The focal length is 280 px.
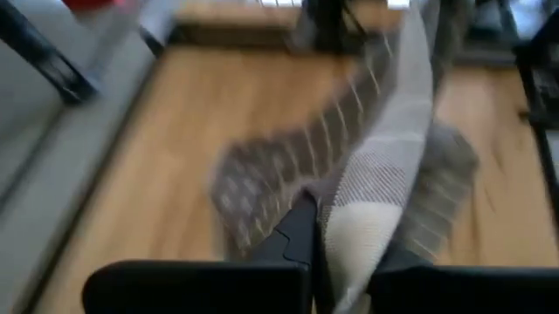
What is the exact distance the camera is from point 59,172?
547 mm

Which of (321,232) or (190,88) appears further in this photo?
(190,88)

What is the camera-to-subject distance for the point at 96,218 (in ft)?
1.578

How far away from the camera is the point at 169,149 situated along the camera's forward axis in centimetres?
53.1

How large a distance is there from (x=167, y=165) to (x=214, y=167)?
0.091m

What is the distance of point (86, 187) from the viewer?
1.671 feet

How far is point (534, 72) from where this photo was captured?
51.8 centimetres

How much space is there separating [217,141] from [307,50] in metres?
0.279

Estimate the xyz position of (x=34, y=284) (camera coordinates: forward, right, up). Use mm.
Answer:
(436, -385, -195)

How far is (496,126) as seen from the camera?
0.479 meters

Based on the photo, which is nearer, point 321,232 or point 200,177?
point 321,232

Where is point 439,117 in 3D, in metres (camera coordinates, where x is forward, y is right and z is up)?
(0.497, 0.279, 0.075)

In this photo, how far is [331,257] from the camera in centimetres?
7.8

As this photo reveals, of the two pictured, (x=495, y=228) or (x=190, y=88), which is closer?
(x=495, y=228)

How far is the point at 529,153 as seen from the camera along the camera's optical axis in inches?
17.73

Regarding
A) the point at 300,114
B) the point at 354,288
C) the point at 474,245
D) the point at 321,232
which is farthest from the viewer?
the point at 300,114

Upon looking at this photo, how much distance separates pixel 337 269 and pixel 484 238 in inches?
17.21

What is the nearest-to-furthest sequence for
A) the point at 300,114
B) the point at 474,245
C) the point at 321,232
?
1. the point at 321,232
2. the point at 474,245
3. the point at 300,114

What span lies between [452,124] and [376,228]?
505 mm

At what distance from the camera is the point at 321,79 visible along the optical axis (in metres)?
0.567

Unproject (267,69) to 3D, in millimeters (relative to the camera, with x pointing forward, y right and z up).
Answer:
(597, -30, 191)

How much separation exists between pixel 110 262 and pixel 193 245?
0.442ft

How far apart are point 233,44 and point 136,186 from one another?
0.373m
